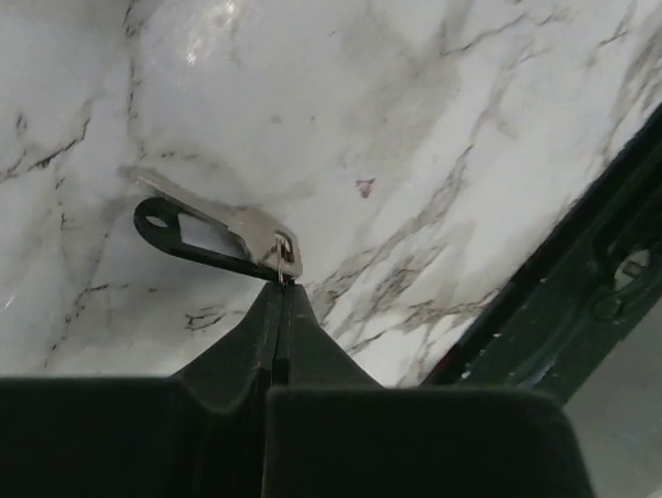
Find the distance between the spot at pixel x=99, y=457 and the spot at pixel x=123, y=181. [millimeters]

Estimated: 109 millimeters.

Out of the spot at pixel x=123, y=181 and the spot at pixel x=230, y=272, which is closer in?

It looks like the spot at pixel x=123, y=181 is nearer.

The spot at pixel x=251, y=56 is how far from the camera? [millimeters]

Depth: 130 millimeters.

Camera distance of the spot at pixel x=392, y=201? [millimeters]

181 millimeters.

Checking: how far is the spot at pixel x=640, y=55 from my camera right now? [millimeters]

220 millimeters, roughly.

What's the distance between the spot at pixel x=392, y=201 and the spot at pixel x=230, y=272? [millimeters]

roughly 64 millimeters

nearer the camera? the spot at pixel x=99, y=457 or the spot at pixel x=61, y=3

Pretty sure it's the spot at pixel x=99, y=457.

